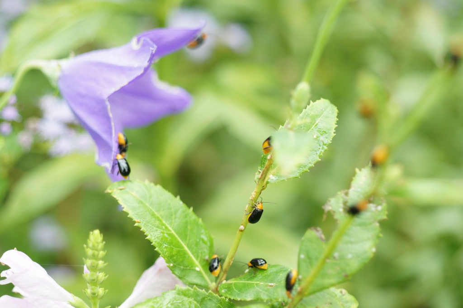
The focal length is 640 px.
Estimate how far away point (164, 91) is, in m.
0.291
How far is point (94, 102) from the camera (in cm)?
24.6
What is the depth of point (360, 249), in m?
0.174
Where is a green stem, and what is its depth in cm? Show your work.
Position in the image: (244, 219)
Edges: (215, 291), (271, 154)
Apparent size = √((271 − 215)² + (291 − 154)²) = 148 px
Actual size ≈ 4.4 cm
Distance = focal length × actual size / apparent size = 640 × 4.4 / 148 = 19.0 cm
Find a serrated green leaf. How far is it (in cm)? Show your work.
Position in the image: (349, 241)
Edges: (312, 293), (375, 173)
Apparent size = √((375 − 312)² + (293 − 173)²) = 136 px
Actual size ≈ 3.7 cm
Distance = focal length × actual size / apparent size = 640 × 3.7 / 136 = 17.4 cm
